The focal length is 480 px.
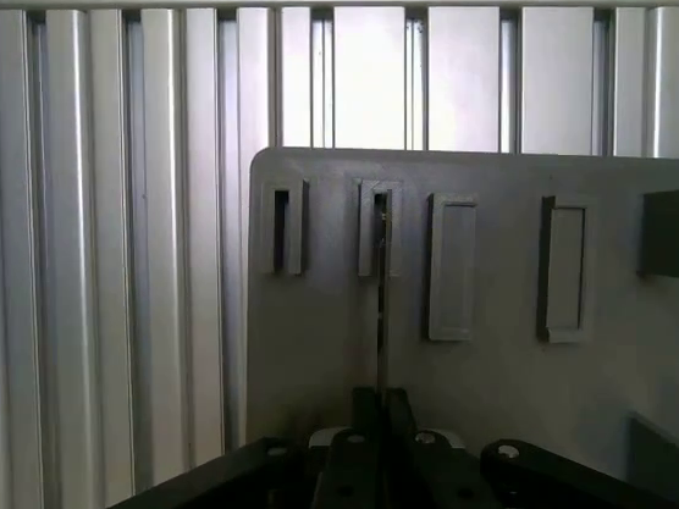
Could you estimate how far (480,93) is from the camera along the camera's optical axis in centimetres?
20.0

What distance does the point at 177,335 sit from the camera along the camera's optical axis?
205 mm

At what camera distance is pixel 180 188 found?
204mm

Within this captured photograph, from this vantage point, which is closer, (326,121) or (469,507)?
(469,507)

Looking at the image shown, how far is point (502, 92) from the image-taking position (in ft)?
0.667

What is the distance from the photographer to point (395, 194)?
0.568 feet

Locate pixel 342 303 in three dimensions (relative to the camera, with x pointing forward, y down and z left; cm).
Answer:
(19.8, 2.0, -0.1)

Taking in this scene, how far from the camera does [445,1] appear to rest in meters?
0.199

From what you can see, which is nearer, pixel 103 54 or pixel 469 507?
pixel 469 507

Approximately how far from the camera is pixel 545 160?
194mm

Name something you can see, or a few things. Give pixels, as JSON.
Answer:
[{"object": "memory stick", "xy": [382, 297]}]

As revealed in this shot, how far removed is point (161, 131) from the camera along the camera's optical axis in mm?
202

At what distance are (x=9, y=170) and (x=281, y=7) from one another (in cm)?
13.5

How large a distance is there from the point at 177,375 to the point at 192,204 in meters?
0.073

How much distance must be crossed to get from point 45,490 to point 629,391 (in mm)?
255

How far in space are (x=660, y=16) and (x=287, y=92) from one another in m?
0.160

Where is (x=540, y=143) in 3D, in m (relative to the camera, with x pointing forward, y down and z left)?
(0.201, -0.047, -0.085)
